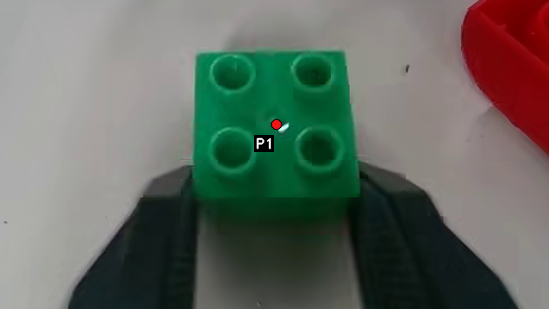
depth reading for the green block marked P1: 8.7 cm
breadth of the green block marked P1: 3.0 cm
